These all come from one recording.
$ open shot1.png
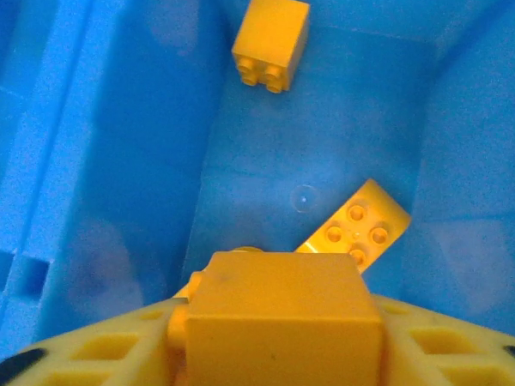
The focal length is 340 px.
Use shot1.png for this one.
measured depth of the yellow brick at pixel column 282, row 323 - 6.4 centimeters
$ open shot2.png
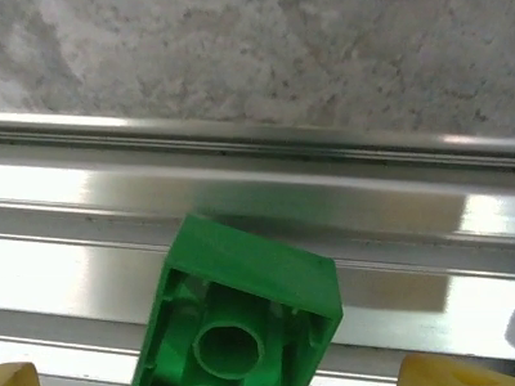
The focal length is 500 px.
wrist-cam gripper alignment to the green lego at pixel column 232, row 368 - right: 0.2 centimeters / up: 0.8 centimeters
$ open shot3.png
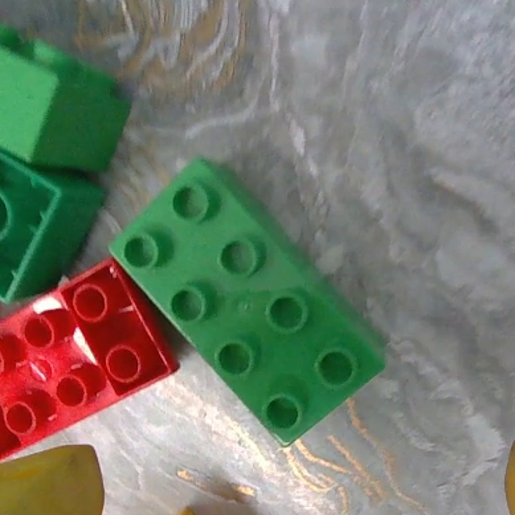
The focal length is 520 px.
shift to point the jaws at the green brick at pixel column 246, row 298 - left: 1.3 centimeters / up: 1.6 centimeters
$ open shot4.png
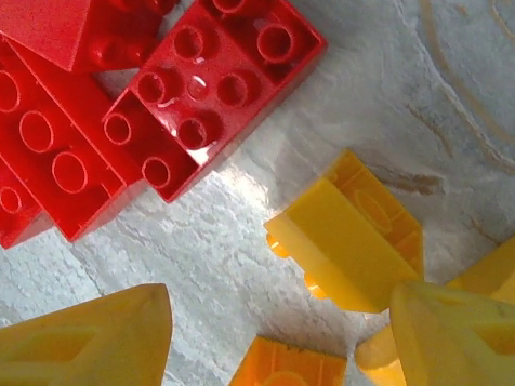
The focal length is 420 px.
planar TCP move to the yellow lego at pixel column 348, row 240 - right: 1.4 centimeters / up: 1.2 centimeters
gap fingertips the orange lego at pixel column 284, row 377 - 4.8 centimeters
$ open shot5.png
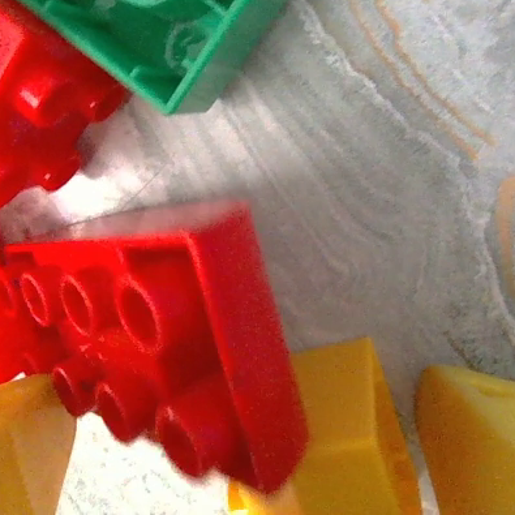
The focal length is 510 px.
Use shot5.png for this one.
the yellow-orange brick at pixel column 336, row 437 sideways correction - right: 1.2 centimeters
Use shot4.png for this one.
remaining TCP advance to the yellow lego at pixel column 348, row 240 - 0.6 centimeters
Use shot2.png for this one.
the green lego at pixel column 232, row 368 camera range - 8.7 centimeters
